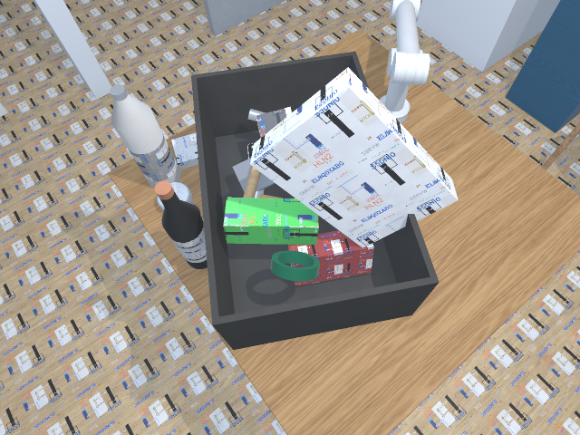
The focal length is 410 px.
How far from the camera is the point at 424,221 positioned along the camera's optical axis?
1.024 meters

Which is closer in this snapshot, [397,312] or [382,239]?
[397,312]

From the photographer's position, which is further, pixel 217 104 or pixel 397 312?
pixel 217 104

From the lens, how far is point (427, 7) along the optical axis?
2429mm

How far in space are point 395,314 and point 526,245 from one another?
1.259ft

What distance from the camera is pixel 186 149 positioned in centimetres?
112.3

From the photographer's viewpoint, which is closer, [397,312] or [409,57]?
[397,312]

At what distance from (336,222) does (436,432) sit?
1.145 m

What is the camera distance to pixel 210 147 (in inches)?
40.34

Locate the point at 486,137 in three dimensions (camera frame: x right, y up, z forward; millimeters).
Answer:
(546, 223, 1140)

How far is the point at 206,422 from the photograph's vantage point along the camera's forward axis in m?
1.572

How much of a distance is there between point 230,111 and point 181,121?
1287 mm

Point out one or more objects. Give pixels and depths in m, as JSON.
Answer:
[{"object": "box", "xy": [269, 221], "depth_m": 0.837}, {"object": "bottle", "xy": [143, 138], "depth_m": 0.922}]

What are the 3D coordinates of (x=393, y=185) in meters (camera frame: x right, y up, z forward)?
(0.185, 0.057, 0.735)

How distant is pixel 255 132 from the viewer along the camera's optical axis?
1175 mm

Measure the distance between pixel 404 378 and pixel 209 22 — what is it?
2.386m

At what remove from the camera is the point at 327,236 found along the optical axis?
2.967 feet

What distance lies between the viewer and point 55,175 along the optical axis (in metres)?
2.144
